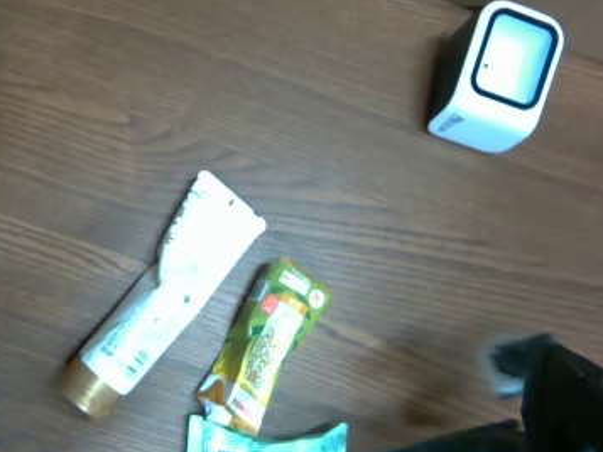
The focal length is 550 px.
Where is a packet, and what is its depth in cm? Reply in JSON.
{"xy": [286, 302], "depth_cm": 44.1}
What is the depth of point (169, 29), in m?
0.533
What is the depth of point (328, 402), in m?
0.475
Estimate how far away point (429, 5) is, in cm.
60.1
